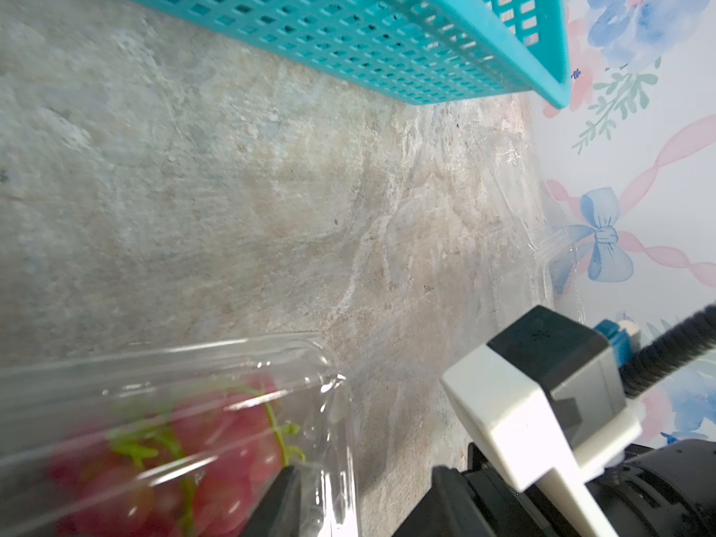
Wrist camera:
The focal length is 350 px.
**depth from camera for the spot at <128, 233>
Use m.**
0.135 metres

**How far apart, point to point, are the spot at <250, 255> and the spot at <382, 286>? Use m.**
0.101 metres

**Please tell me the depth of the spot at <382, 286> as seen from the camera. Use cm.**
24.3 centimetres

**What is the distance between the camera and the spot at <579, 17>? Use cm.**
52.6 centimetres

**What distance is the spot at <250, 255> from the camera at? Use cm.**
17.1 centimetres

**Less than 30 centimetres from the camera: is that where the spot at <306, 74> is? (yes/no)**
yes

